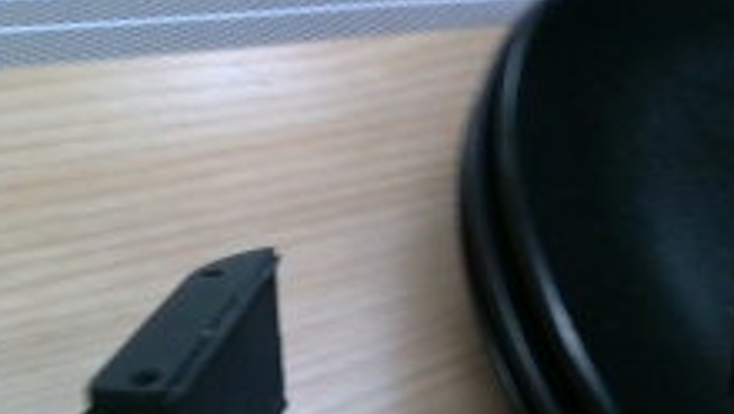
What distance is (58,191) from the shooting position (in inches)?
6.64

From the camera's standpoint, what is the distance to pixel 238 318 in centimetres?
8.5

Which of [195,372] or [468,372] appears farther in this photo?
[468,372]

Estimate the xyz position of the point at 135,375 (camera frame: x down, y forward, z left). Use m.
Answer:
(0.017, 0.073, 0.023)

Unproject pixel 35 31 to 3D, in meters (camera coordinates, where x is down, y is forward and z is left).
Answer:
(-0.044, 0.197, 0.083)

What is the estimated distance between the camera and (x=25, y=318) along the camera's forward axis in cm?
14.9

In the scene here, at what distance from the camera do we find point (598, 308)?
0.478 ft

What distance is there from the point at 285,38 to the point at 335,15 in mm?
19

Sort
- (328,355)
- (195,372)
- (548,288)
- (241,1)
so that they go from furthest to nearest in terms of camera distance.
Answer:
(241,1)
(328,355)
(548,288)
(195,372)

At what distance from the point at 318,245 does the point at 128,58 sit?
2.86 inches

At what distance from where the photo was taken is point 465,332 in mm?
164

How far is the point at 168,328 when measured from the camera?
0.269ft

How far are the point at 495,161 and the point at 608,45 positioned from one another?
60 mm

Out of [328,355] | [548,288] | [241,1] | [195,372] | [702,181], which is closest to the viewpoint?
[195,372]

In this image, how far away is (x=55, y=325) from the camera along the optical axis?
150 mm

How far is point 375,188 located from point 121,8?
8.6 centimetres

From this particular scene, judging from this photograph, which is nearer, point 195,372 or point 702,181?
point 195,372

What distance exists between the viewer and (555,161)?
16.1cm

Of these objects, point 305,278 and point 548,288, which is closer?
point 548,288

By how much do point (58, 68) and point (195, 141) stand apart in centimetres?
3.9

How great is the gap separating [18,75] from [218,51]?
0.159 ft

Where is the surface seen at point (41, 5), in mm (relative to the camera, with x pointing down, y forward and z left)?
(-52, 203, 84)

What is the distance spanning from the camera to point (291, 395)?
14.8 centimetres
